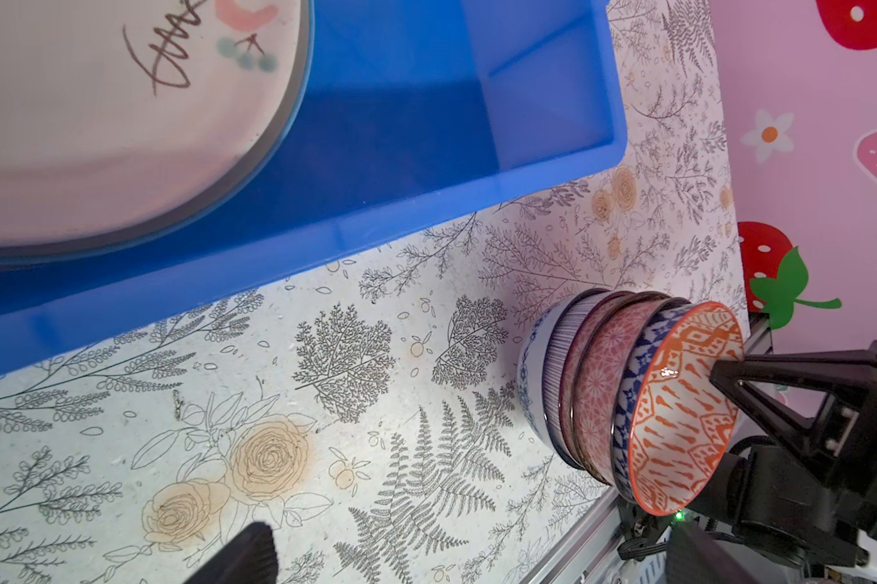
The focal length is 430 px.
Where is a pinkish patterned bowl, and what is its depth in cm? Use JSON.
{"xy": [686, 415], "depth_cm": 29.5}
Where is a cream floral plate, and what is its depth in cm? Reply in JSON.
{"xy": [93, 53], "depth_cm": 15.2}
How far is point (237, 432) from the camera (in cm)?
21.4
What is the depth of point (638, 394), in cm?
21.3
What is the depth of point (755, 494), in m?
0.378
